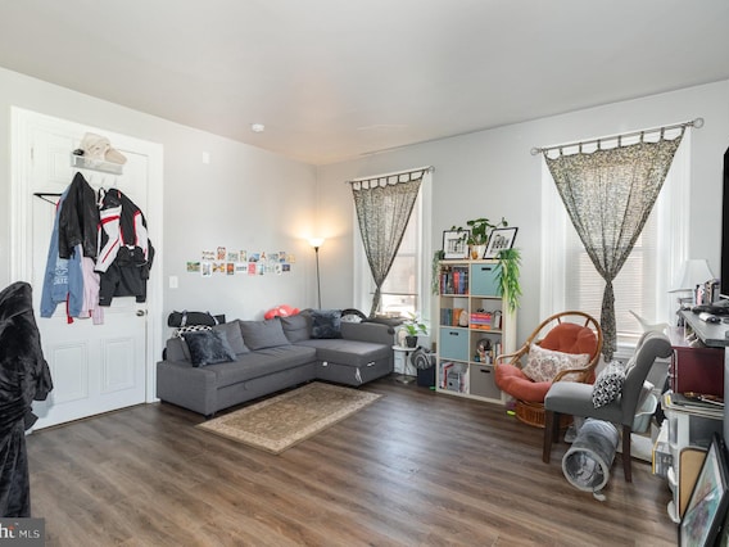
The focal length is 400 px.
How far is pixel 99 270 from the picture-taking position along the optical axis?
353 centimetres

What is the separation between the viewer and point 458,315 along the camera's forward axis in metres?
4.31

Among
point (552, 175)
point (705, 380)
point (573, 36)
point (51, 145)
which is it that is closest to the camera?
point (705, 380)

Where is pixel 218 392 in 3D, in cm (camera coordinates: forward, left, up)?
(356, 131, -106)

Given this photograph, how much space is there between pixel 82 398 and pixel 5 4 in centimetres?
296

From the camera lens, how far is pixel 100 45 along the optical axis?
2.76 m

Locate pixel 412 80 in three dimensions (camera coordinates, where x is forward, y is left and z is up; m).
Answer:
(3.24, -0.39, 1.58)

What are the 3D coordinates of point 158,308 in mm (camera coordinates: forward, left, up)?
(4029, 2090, -358)

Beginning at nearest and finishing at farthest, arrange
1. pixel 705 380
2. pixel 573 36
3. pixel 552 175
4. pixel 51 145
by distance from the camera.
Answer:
pixel 705 380 → pixel 573 36 → pixel 51 145 → pixel 552 175

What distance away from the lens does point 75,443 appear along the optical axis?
3.01 meters

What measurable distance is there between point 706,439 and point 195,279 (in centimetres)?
442

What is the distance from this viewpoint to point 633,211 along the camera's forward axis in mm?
3566

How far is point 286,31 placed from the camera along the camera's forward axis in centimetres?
259

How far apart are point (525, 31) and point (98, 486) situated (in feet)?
12.9

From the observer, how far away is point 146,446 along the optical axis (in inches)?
117

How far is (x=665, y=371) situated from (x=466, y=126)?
9.96ft

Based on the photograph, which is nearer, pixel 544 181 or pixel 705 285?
pixel 705 285

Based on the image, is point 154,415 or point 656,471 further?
point 154,415

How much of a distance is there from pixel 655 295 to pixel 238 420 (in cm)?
389

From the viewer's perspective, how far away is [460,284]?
429 cm

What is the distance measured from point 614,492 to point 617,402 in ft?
1.76

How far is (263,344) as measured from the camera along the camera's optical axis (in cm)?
450

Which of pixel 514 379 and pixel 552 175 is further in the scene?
pixel 552 175
